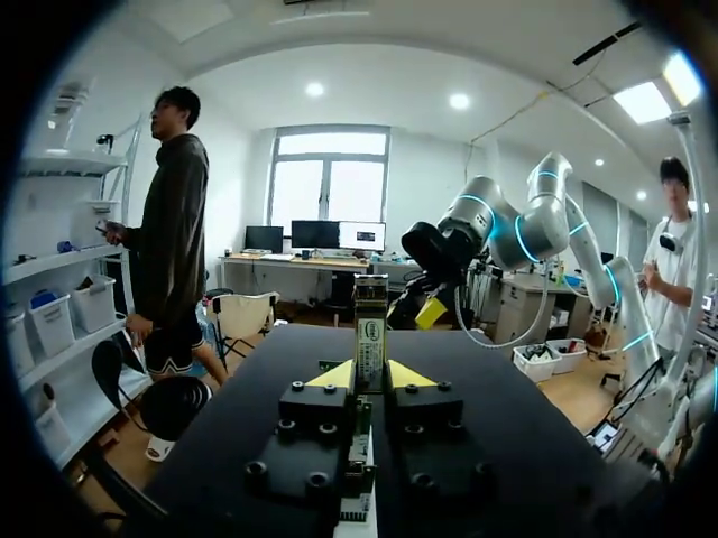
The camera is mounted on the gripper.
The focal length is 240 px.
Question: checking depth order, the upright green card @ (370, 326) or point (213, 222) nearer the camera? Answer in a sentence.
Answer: Of the upright green card @ (370, 326) and point (213, 222), the camera is closer to the upright green card @ (370, 326).

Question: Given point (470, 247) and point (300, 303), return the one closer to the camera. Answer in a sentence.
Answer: Of point (470, 247) and point (300, 303), the one in front from the camera's view is point (470, 247).

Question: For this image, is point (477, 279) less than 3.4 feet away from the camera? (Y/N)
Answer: N

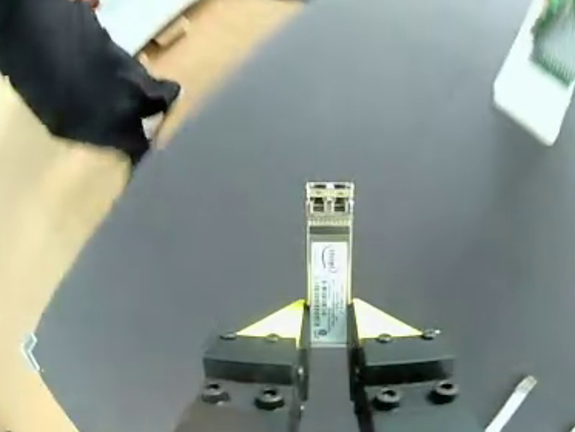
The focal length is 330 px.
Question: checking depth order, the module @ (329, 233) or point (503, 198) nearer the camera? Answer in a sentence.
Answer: Of the module @ (329, 233) and point (503, 198), the camera is closer to the module @ (329, 233).

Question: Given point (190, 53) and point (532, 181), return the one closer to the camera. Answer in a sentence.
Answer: Of point (190, 53) and point (532, 181), the one in front from the camera's view is point (532, 181).

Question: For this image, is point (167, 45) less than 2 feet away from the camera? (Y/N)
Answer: N

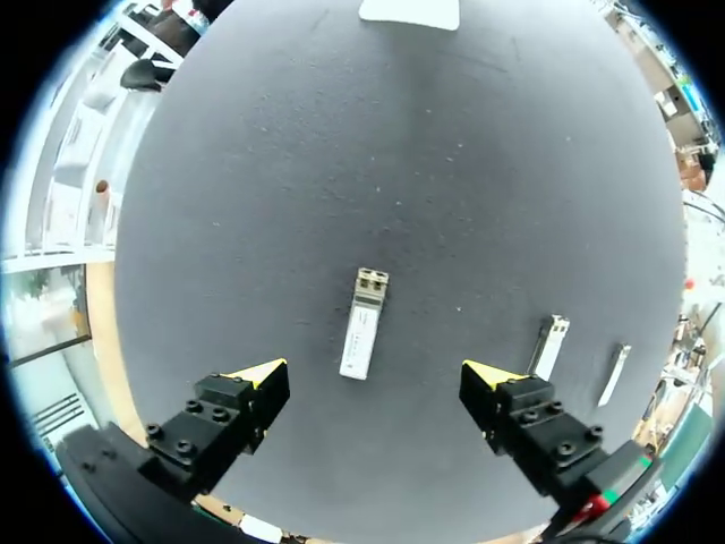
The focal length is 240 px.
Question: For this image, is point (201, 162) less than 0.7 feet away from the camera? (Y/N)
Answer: Y

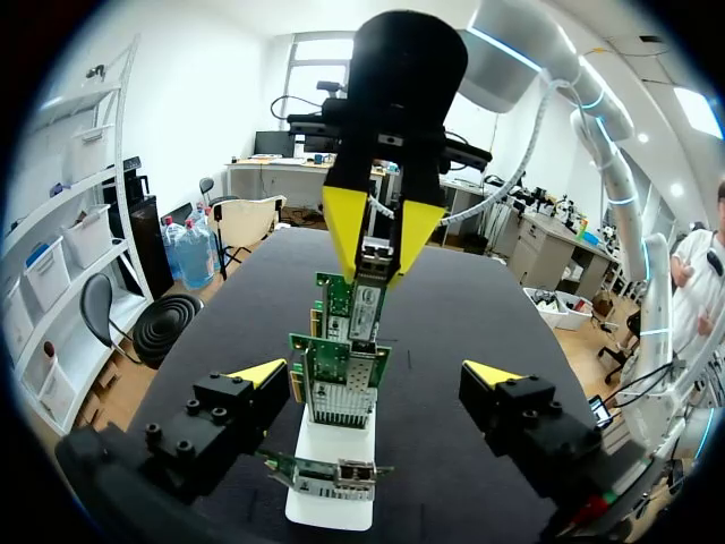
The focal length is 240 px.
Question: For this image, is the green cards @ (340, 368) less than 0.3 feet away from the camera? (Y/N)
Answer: N

